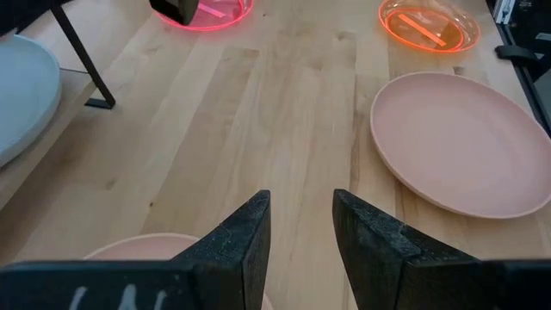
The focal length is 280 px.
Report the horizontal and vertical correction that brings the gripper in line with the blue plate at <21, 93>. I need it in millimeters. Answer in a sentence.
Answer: Correction is 241 mm left and 25 mm up.
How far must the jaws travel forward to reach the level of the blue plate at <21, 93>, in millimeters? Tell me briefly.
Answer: 156 mm ahead.
